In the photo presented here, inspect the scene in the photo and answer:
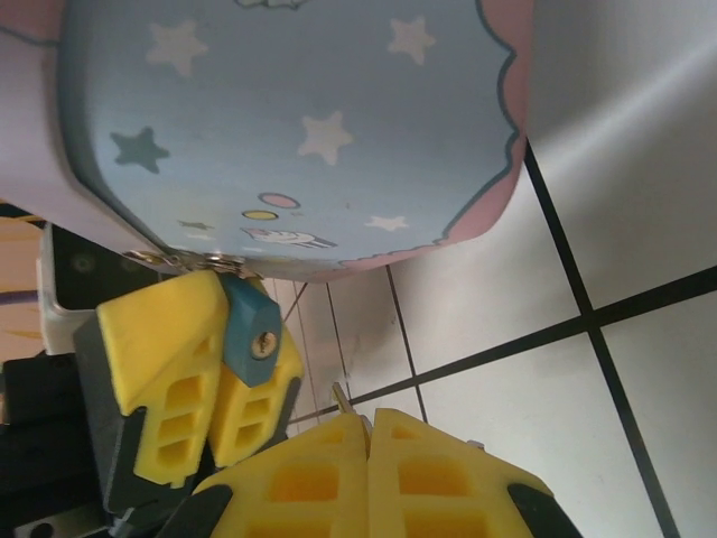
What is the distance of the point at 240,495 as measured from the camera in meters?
0.06

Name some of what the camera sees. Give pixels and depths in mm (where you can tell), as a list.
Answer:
- pastel blue tin [292,124]
- teal padlock [248,327]: 114 mm
- key [338,396]

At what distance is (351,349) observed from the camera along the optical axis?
0.883 feet

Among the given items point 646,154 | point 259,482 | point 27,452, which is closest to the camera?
point 259,482

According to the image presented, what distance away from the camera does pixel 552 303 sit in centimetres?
11.3

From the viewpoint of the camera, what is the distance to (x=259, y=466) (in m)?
0.07

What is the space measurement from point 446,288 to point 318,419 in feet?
0.80

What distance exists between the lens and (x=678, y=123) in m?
0.08

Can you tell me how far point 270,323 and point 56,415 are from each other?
92 mm

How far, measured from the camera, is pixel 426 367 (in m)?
0.18

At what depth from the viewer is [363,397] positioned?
25.5 centimetres

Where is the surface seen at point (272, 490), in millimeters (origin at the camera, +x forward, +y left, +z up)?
(66, 13, -33)

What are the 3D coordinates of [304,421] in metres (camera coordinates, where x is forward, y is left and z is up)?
(0.421, 0.051, -0.141)

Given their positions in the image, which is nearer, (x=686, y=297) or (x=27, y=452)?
(x=686, y=297)

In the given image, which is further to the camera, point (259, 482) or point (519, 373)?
point (519, 373)

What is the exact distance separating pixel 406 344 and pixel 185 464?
10.1cm

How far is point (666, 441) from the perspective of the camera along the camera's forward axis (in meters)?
0.09

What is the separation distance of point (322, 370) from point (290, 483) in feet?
0.89
